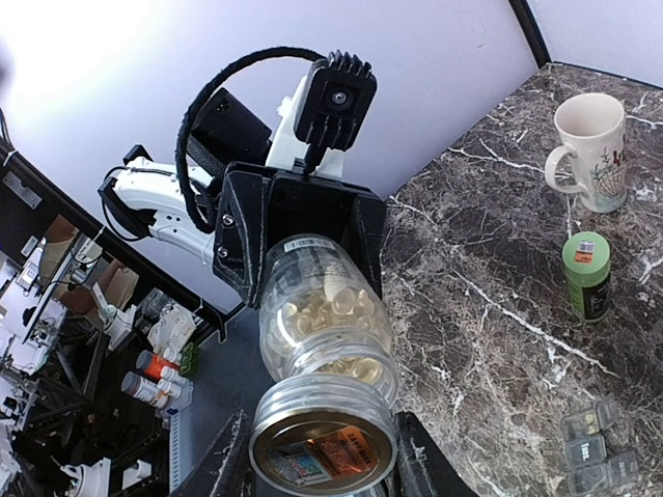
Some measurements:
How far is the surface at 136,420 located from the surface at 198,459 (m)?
Roughly 2.375 m
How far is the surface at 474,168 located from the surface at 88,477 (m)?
Roughly 1.144 m
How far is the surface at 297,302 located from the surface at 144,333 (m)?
Roughly 1.245 m
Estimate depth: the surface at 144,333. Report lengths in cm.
Roughly 114.2 cm
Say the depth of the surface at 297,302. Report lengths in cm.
Roughly 12.9 cm
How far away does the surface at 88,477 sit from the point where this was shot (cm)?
Roughly 62.6 cm
